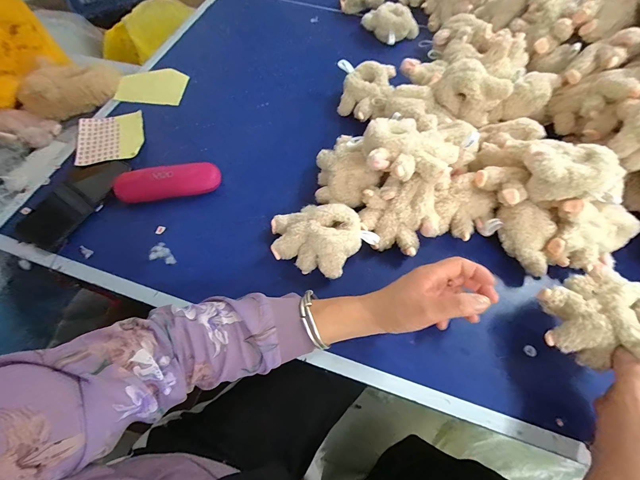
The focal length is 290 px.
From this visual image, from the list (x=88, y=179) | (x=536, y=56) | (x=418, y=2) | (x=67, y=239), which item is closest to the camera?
(x=67, y=239)

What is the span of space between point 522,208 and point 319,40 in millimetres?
543

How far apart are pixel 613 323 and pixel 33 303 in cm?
78.3

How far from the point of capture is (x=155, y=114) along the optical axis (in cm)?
53.6

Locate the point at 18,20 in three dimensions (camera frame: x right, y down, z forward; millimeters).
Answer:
(-454, -330, 442)

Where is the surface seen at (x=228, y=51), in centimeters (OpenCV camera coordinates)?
(-20.4, -41.9, 65.2)

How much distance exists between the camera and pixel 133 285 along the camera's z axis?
0.386m

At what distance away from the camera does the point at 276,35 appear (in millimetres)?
681

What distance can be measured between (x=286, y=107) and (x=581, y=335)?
0.550 meters

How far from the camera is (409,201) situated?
1.283 feet

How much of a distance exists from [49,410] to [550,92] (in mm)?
703

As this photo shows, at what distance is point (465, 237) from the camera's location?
0.406 m

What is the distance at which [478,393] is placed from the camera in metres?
0.339

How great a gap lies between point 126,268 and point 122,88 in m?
0.373

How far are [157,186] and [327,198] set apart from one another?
25.1 cm

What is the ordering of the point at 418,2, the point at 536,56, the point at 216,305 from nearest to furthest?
1. the point at 216,305
2. the point at 536,56
3. the point at 418,2

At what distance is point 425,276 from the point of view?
1.052 feet

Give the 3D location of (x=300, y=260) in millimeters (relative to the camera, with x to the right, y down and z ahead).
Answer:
(-25, 27, 385)

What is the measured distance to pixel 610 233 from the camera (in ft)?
1.219

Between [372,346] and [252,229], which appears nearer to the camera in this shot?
[372,346]

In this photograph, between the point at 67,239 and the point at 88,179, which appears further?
the point at 88,179

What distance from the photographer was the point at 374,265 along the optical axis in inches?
16.23

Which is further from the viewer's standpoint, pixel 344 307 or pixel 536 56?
pixel 536 56
